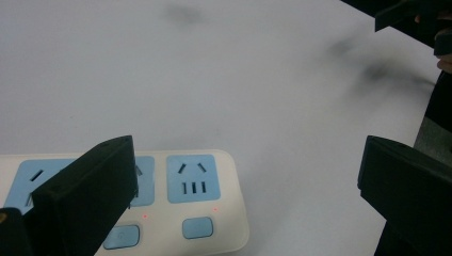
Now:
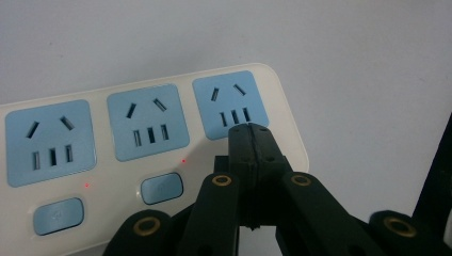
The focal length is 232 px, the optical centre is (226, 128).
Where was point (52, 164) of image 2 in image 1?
hidden
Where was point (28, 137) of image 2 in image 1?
[31, 180]
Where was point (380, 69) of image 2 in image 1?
[325, 168]
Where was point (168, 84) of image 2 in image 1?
[148, 156]
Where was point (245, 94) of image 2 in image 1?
[206, 171]
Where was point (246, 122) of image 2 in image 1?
[202, 193]
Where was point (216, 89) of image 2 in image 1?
[184, 164]
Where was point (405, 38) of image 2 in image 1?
[347, 147]
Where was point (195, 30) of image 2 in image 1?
[181, 121]
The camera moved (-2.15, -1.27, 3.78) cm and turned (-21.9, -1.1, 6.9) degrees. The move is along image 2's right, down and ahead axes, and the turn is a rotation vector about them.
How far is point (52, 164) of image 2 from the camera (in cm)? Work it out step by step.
Match in image 1: hidden, so can't triangulate
Depth ≈ 9.9 cm
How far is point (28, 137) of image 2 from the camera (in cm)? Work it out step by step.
Match in image 1: (31, 180)
Lens distortion: small
Without the rotation = (31, 180) rotated by (21.9, 1.1, -6.9) degrees = (46, 112)
Shift in y = 112 − 137 = -25 px
Pixels from centre = 112 − 128 = -16 px
Depth = (focal length × move down − pixels from centre × move ahead) / shift = (232 × (-1.27) − (-16) × 3.78) / (-25) = (-294.64 − (-60.48)) / (-25) = -234.16 / (-25) = 9.4 cm
